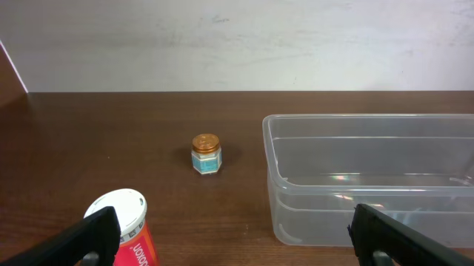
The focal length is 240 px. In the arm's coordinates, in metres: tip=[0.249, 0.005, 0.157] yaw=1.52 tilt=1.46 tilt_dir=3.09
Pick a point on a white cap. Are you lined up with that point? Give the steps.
White cap: pixel (126, 199)
Spot straight below the gripper: below the image
Offset right in the image: about -0.075 m
Offset up in the image: about 0.051 m
Image right, in the arm's axes = (cos(yaw), sin(yaw)) = (cos(1.52), sin(1.52)) = (0.051, 0.999)
Image up, in the arm's axes = (-sin(yaw), cos(yaw)) = (-0.999, 0.051)
Move = offset right * image right + offset up * image up = -0.075 * (0.051, 0.999) + 0.051 * (-0.999, 0.051) = (-0.055, -0.072) m
Target = tip + move = (0.249, 0.005) + (-0.055, -0.072) = (0.194, -0.067) m
Length of the move = sqrt((-0.055)^2 + (-0.072)^2) = 0.091 m
Lined up (within 0.02 m)? 0.091 >= 0.02, so no
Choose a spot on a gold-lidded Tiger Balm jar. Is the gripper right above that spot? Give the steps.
Gold-lidded Tiger Balm jar: pixel (206, 154)
Spot straight below the gripper: below the image
Offset right in the image: about -0.043 m
Offset up in the image: about 0.209 m
Image right, in the arm's axes = (cos(yaw), sin(yaw)) = (cos(1.52), sin(1.52)) = (0.051, 0.999)
Image up, in the arm's axes = (-sin(yaw), cos(yaw)) = (-0.999, 0.051)
Move = offset right * image right + offset up * image up = -0.043 * (0.051, 0.999) + 0.209 * (-0.999, 0.051) = (-0.211, -0.032) m
Target = tip + move = (0.249, 0.005) + (-0.211, -0.032) = (0.038, -0.027) m
Length of the move = sqrt((-0.211)^2 + (-0.032)^2) = 0.213 m
Lined up (within 0.02 m)? 0.213 >= 0.02, so no
